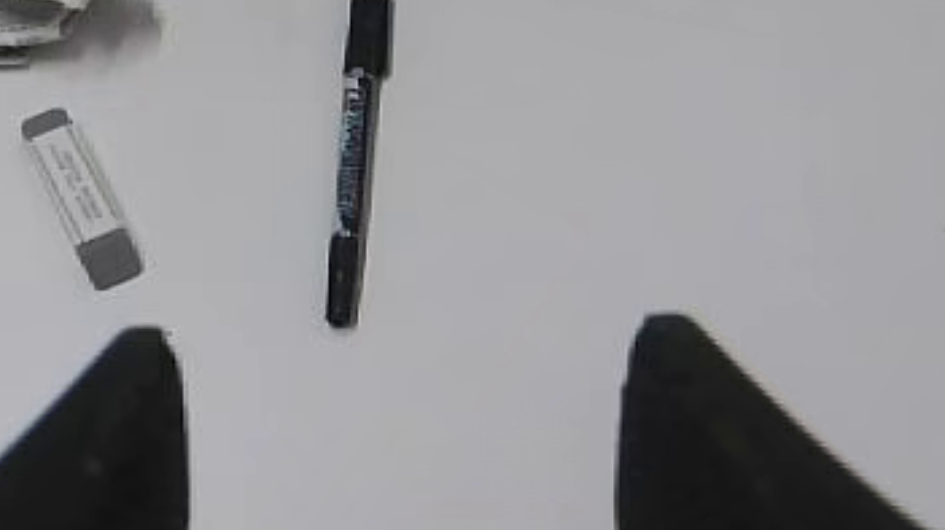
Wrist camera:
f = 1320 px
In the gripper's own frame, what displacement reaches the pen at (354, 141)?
left 13mm, then down 95mm, then forward 276mm
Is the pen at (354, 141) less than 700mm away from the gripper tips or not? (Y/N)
Y
